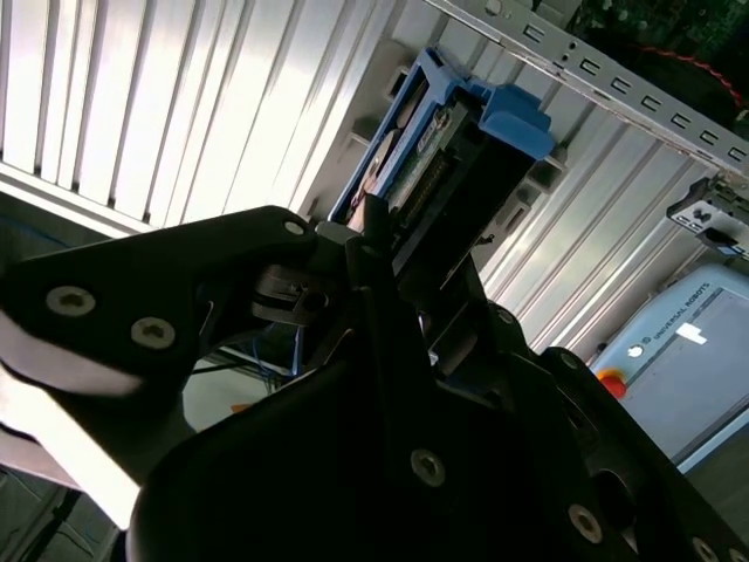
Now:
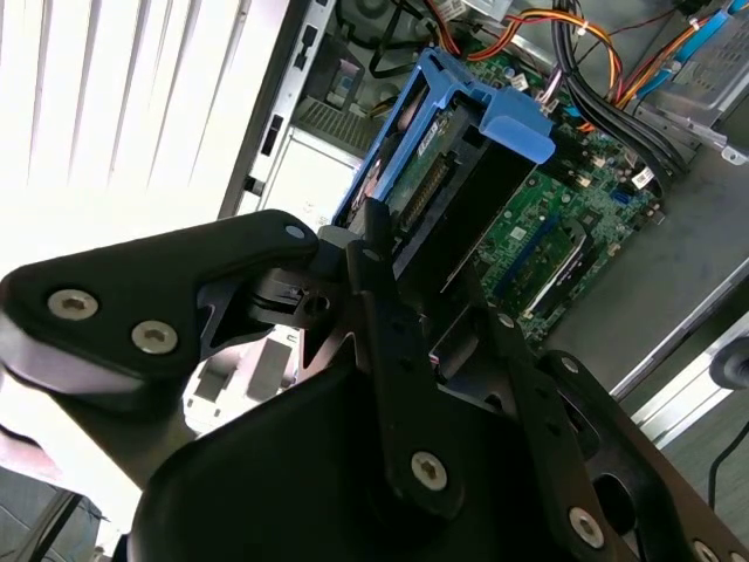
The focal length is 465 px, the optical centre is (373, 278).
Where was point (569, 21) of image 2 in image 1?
out of view
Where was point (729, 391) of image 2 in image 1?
out of view
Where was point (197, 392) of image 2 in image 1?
hidden
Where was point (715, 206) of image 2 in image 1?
out of view
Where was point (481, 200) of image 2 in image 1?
moved
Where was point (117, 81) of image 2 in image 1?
out of view
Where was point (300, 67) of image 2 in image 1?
out of view
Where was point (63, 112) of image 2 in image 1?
out of view
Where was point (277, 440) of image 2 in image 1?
on the gripper
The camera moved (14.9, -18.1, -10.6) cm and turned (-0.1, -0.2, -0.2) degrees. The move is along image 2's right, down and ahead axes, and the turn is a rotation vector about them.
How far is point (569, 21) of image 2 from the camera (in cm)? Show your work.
Same point in image 1: out of view, so can't triangulate
Depth by eye ≈ 30.1 cm
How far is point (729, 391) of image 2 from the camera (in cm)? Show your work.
Same point in image 1: out of view, so can't triangulate
Depth by eye ≈ 58.0 cm
